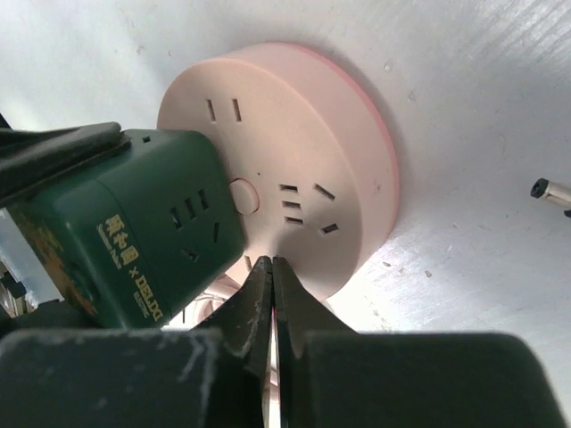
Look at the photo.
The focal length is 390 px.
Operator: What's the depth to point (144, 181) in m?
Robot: 0.118
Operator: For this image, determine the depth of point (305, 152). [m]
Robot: 0.115
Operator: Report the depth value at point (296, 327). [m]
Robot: 0.078
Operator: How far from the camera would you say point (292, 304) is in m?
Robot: 0.094
